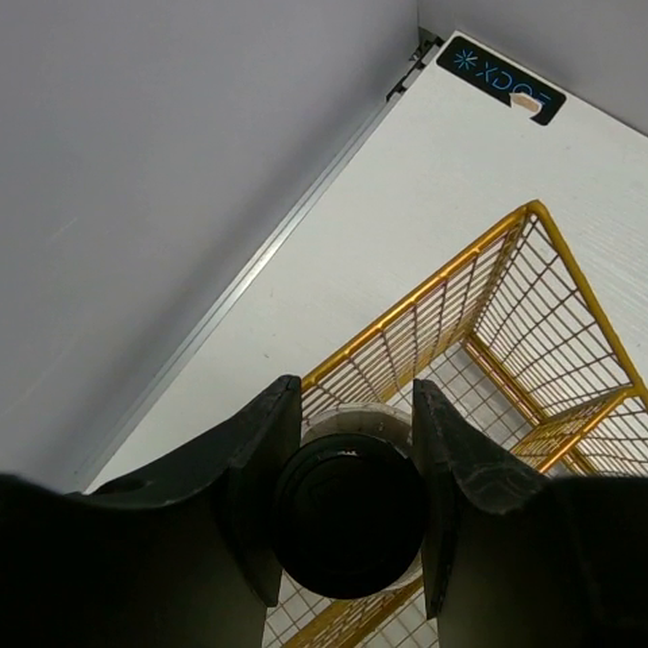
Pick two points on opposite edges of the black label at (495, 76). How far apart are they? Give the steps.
Actual size ~ 11.2 cm
Edge pixels: (445, 48), (557, 112)
Size in the image = sqrt((557 - 445)**2 + (112 - 48)**2) = 129 px
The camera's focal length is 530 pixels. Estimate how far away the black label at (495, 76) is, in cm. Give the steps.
Depth = focal length * actual size / size in the image = 530 * 11.2 / 129 = 46.0 cm
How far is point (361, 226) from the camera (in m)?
0.425
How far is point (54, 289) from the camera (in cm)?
30.6
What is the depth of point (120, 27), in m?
0.244
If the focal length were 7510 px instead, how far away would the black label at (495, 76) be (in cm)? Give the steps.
Depth = focal length * actual size / size in the image = 7510 * 11.2 / 129 = 652.0 cm
